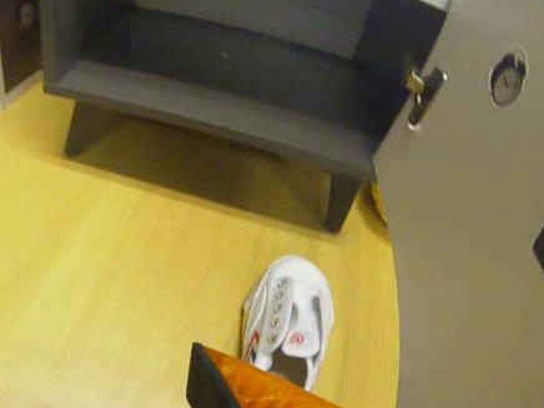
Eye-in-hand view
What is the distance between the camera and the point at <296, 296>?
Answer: 336mm
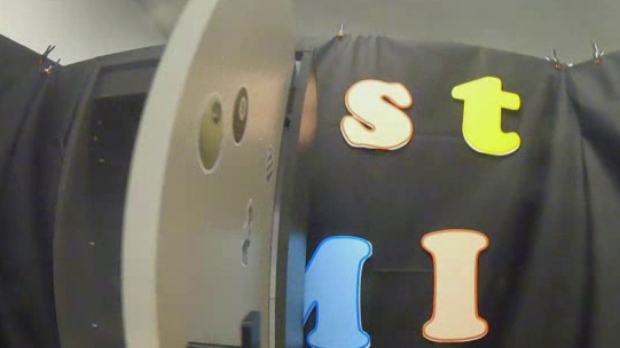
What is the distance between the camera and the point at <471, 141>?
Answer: 865mm
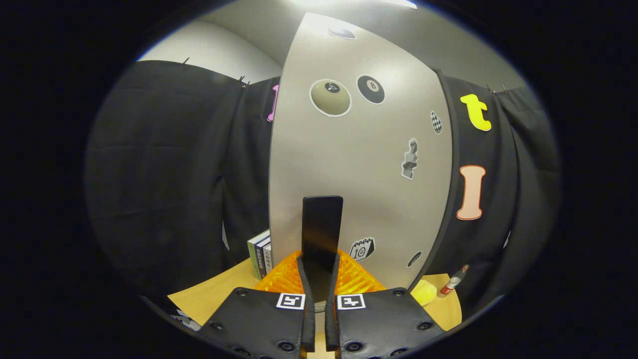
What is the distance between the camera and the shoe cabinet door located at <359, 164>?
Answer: 162mm
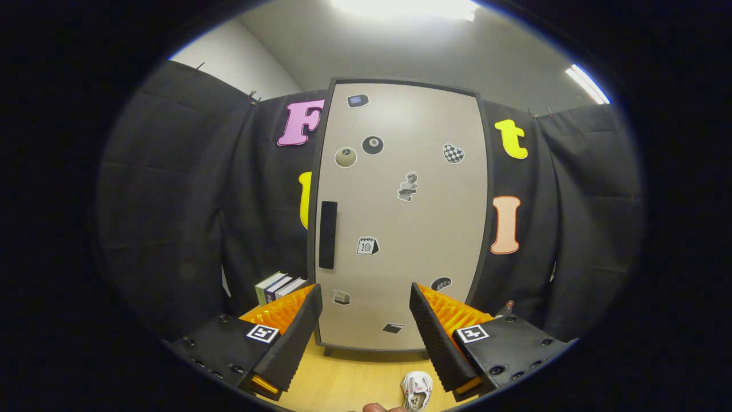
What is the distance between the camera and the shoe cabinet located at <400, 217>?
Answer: 355mm
